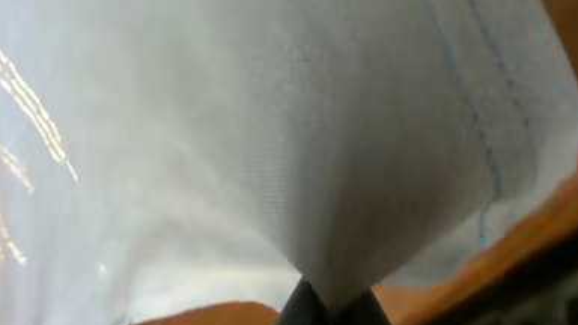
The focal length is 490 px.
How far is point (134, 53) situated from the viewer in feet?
0.754

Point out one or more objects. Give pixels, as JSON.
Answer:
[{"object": "pinched cloth", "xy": [306, 124]}]

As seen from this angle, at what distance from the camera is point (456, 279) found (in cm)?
25.3

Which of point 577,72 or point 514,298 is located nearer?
point 577,72

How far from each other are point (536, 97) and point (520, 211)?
5.7 cm

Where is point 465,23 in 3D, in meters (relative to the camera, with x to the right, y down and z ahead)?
(0.065, -0.051, 0.170)

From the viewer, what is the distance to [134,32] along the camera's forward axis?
0.223m

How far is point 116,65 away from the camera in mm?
239

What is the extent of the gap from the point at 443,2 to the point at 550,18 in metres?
0.038

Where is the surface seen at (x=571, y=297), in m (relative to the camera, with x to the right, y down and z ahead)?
(0.136, 0.065, 0.230)

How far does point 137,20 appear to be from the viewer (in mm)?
218

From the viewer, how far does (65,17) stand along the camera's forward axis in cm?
23.1

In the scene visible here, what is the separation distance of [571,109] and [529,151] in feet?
0.078

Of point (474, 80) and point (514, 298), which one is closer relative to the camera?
point (474, 80)

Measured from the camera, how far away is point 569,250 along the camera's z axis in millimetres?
204

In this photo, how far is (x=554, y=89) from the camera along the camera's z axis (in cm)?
17.7

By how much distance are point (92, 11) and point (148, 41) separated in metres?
0.029
